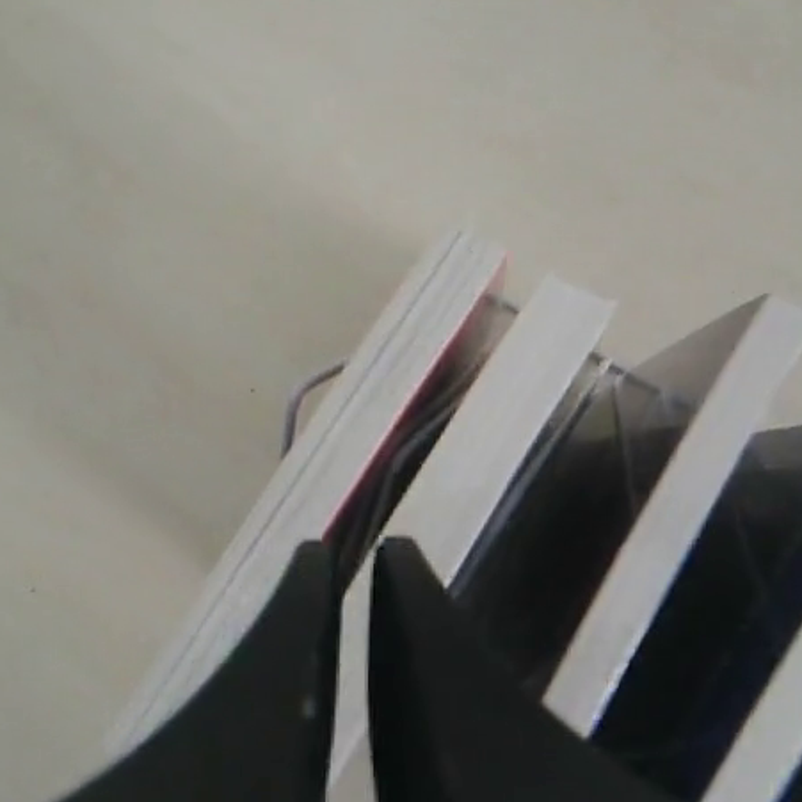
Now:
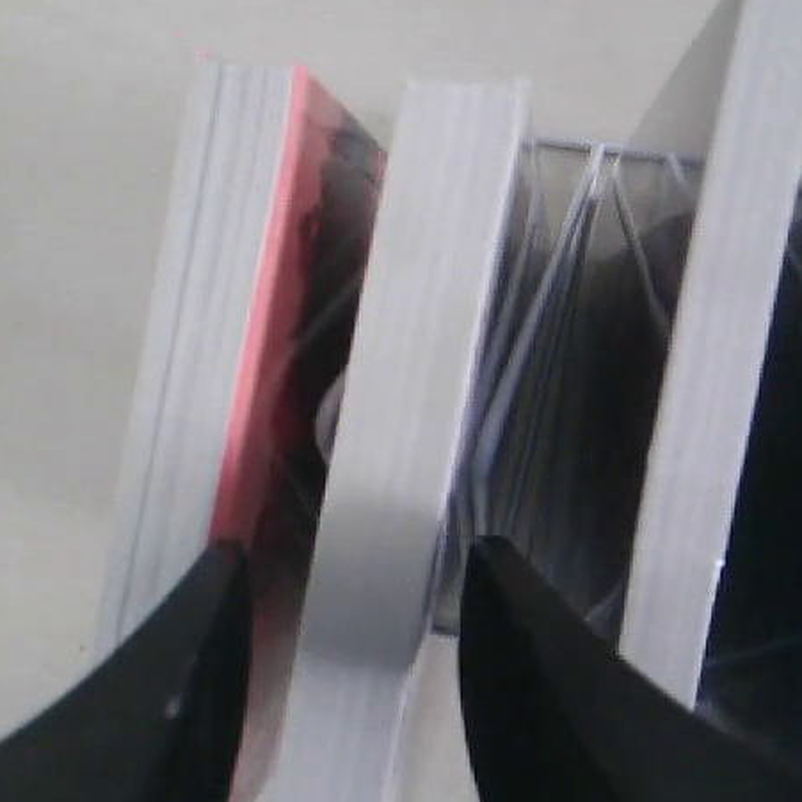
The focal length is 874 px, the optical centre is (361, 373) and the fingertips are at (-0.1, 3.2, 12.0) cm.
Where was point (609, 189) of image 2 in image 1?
[607, 393]
